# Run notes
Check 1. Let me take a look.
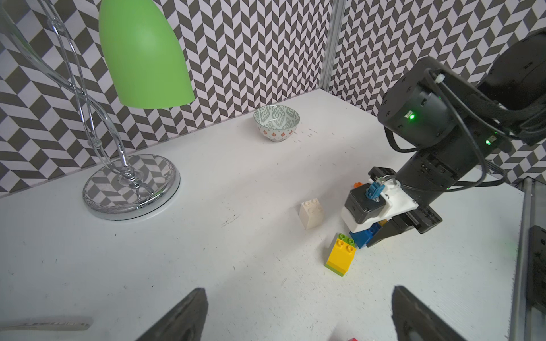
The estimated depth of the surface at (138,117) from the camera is 40.6 centimetres.
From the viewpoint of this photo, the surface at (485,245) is 35.9 centimetres away.
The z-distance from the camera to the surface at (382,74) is 67.5 centimetres.
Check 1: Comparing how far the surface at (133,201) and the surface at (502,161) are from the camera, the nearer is the surface at (133,201).
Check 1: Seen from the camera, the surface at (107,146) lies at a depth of 39.5 centimetres.
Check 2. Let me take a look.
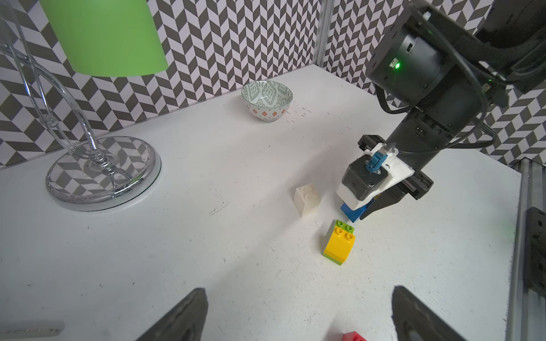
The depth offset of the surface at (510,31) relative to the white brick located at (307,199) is -12.9 centimetres.
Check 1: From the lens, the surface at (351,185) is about 42.3 centimetres away.
